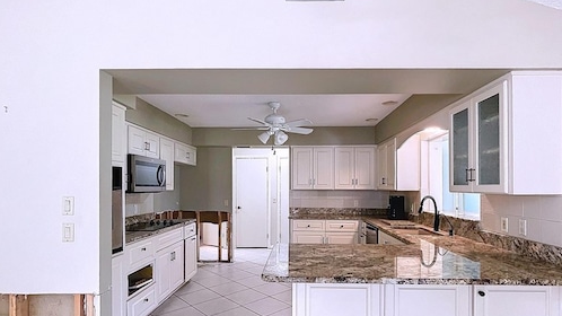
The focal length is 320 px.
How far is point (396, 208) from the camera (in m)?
4.93
